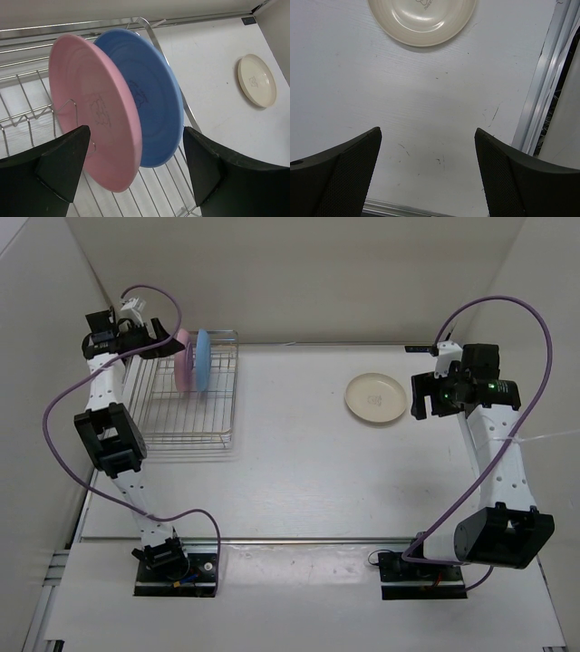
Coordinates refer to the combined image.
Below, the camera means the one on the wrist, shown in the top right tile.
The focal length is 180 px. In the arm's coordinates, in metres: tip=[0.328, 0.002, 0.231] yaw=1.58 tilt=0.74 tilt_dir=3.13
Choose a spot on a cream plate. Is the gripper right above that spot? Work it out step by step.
Cream plate: pixel (421, 16)
Spot straight below the gripper: (430, 103)
Error right in the picture ≈ -0.018 m
Error up in the picture ≈ 0.169 m
Picture right, in the arm's axes = (cos(yaw), sin(yaw)) = (cos(1.58), sin(1.58)) = (-0.009, 1.000)
Picture up, in the arm's axes = (-sin(yaw), cos(yaw)) = (-1.000, -0.009)
Move = error right · picture right + error up · picture up = -0.018 · (-0.009, 1.000) + 0.169 · (-1.000, -0.009) = (-0.169, -0.020) m
Goal = tip + move = (0.328, 0.002) + (-0.169, -0.020) = (0.159, -0.018) m
Distance to move = √((-0.169)² + (-0.020)²) = 0.170 m
Lined up (within 0.02 m)? 0.170 ≥ 0.02, so no
